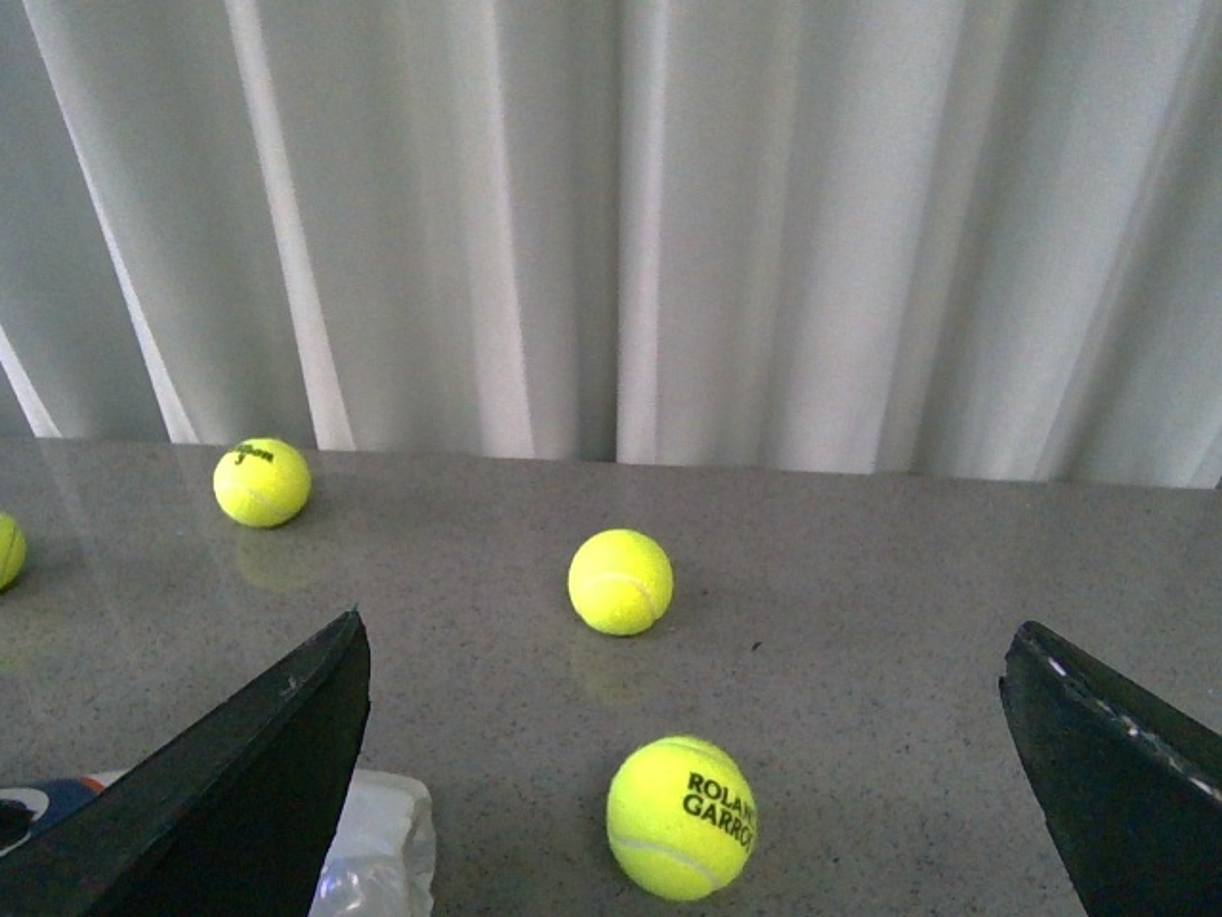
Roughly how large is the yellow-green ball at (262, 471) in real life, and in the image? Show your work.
Physical span ≈ 6.7 cm
Opposite edges: (262, 438), (262, 526)
Span in the image = 526 - 438 = 88 px
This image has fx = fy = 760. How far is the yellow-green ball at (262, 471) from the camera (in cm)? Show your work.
Distance = focal length * physical span / span in the image = 760 * 6.7 / 88 = 57.9 cm
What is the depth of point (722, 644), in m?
0.490
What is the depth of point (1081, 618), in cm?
51.9
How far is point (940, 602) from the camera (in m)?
0.529
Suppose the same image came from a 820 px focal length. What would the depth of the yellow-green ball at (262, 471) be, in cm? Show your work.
Distance = focal length * physical span / span in the image = 820 * 6.7 / 88 = 62.4 cm
